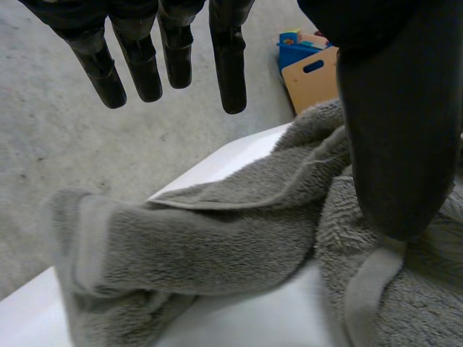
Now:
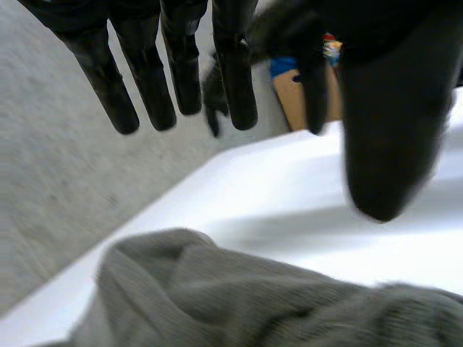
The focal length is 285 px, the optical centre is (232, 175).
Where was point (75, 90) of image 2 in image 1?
[60, 44]
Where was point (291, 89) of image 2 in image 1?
[300, 79]
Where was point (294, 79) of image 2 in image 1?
[304, 69]
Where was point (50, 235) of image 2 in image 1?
[16, 227]
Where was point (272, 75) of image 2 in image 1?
[280, 66]
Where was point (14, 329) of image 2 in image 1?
out of view
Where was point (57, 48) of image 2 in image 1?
out of view
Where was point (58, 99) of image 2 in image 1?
[37, 51]
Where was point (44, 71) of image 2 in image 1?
[18, 13]
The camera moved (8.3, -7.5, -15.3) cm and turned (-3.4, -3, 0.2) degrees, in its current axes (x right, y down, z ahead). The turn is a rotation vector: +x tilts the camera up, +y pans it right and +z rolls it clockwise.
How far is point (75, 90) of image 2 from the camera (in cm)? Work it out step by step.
In image 1: (60, 44)
Lens distortion: small
Without the rotation = (60, 44) rotated by (3.4, 3, -0.2) degrees = (75, 28)
Disparity in y = 28 − 90 = -62 px
Pixels from centre = 28 − 175 = -147 px
Depth = (focal length × move down − pixels from centre × move ahead) / disparity = (285 × (-7.5) − (-147) × (-15.3)) / (-62) = (-2137.5 − 2249.1) / (-62) = -4386.6 / (-62) = 70.8 cm
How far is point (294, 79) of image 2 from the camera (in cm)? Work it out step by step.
In image 1: (304, 69)
Lens distortion: small
Without the rotation = (304, 69) rotated by (3.4, 3, -0.2) degrees = (322, 47)
Disparity in y = 47 − 79 = -32 px
Pixels from centre = 47 − 175 = -128 px
Depth = (focal length × move down − pixels from centre × move ahead) / disparity = (285 × (-7.5) − (-128) × (-15.3)) / (-32) = (-2137.5 − 1958.4) / (-32) = -4095.9 / (-32) = 128.0 cm
